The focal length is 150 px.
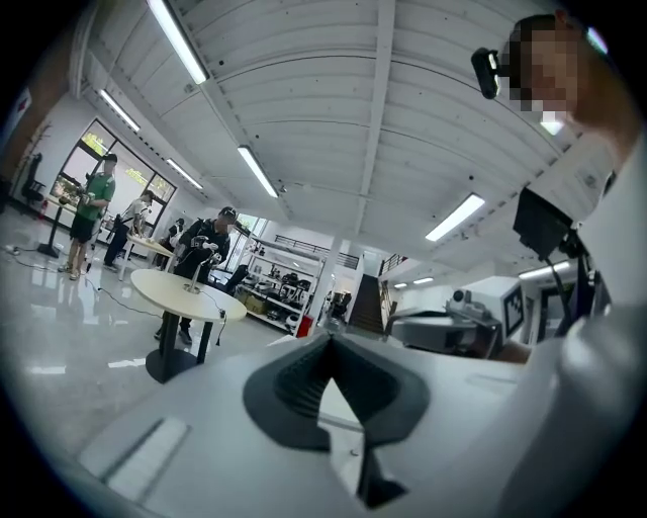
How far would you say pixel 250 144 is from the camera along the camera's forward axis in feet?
6.333

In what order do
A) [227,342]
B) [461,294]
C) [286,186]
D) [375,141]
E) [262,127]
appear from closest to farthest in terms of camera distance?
[461,294]
[375,141]
[262,127]
[227,342]
[286,186]

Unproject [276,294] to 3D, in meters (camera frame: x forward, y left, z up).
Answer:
(3.239, 1.103, -0.789)

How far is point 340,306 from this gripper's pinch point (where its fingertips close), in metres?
5.146

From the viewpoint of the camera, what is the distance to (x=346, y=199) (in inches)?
108.02

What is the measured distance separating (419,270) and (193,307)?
5.339 metres

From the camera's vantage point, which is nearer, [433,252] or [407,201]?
[407,201]

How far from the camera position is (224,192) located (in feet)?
11.774

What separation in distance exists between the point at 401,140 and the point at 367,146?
15.44 inches

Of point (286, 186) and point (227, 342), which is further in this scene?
point (286, 186)

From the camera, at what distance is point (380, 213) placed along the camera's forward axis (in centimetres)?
279.1

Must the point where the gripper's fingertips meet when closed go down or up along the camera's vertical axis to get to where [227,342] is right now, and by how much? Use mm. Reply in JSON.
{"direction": "down", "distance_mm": 1138}

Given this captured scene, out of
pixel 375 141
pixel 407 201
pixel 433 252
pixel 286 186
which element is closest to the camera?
pixel 375 141

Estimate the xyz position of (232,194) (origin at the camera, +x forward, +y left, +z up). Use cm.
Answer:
(380.5, 272.9, 188.1)

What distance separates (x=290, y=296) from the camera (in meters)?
3.223

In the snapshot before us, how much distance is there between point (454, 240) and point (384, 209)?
1565mm

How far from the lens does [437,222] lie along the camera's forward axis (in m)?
2.328

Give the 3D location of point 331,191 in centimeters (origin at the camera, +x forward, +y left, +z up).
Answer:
(263.9, -9.0, 124.1)

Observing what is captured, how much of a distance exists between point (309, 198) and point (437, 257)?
317.0 centimetres

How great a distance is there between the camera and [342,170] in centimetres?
207.0

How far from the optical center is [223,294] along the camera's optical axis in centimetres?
141.8

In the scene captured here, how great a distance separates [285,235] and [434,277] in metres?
5.413

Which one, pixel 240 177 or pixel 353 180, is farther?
pixel 240 177

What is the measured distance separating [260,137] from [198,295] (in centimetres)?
222.5

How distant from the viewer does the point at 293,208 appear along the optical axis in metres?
3.756

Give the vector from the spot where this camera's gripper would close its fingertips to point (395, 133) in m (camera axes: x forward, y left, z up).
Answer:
(1.138, -0.727, 1.391)

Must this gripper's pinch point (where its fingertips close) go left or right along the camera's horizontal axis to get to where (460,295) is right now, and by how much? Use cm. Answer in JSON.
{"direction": "right", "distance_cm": 19.4}
